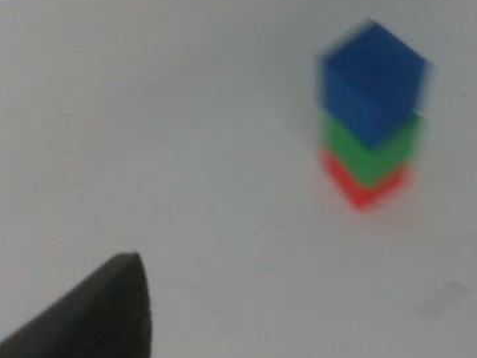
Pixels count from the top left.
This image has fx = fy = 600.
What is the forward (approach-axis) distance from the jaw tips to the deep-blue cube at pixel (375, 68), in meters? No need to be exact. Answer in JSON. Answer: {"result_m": 0.25}
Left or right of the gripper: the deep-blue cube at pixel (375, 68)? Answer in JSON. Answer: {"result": "right"}
